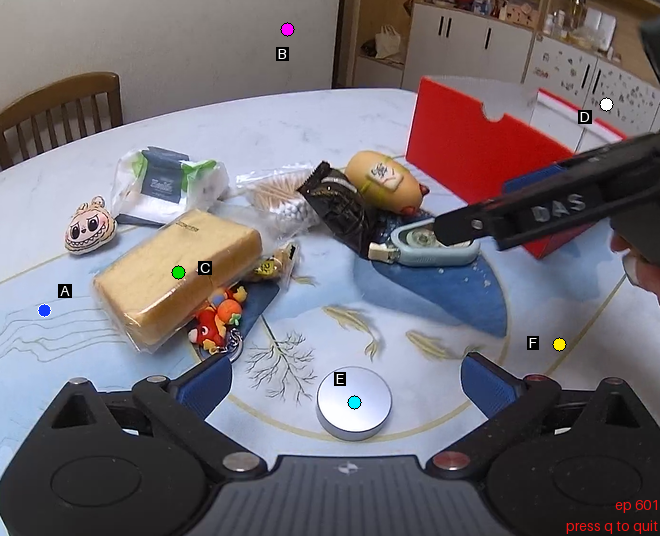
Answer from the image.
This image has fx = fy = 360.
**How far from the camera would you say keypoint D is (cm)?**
As far as I can tell, keypoint D is 127.5 cm from the camera.

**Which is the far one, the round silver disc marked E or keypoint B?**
Given the round silver disc marked E and keypoint B, the farther one from the lens is keypoint B.

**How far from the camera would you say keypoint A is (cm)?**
In this image, the depth of keypoint A is roughly 21.0 cm.

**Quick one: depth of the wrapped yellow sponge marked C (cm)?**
The camera is separated from the wrapped yellow sponge marked C by 20.0 cm.

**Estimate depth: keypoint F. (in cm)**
The image puts keypoint F at a depth of 22.1 cm.

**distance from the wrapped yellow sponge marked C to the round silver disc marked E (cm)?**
The Euclidean distance from the wrapped yellow sponge marked C to the round silver disc marked E measures 12.5 cm.

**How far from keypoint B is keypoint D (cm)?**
The vector from keypoint D to keypoint B has a length of 157.9 cm.

